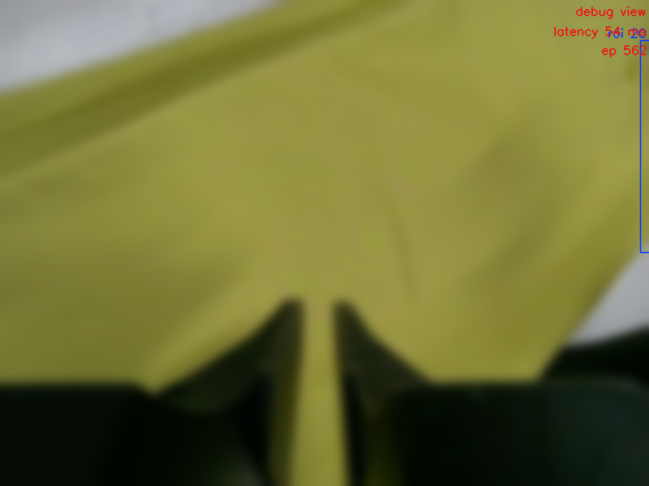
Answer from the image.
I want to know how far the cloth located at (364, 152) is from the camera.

215 mm

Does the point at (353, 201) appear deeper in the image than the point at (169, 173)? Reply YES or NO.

YES

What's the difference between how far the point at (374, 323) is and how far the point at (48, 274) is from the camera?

65 mm

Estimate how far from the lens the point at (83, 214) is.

163 mm

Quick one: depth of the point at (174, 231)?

175 mm

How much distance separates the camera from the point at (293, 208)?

200 mm

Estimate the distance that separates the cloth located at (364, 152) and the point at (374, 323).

85 mm

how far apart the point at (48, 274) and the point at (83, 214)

24 mm

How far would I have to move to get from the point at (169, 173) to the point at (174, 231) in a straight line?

23 mm

